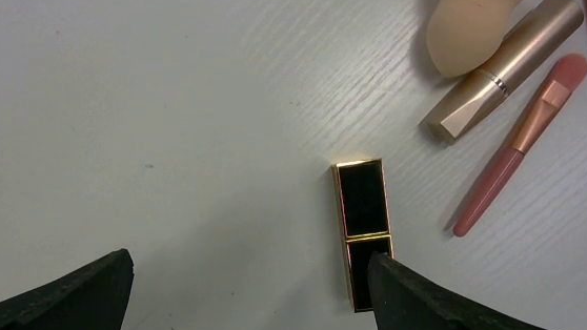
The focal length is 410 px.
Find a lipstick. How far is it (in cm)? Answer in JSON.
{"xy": [557, 17], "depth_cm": 18.6}
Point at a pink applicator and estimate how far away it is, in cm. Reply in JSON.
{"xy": [569, 71], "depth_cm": 20.1}
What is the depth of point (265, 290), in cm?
22.7
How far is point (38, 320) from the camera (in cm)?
8.9
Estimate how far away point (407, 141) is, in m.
0.21
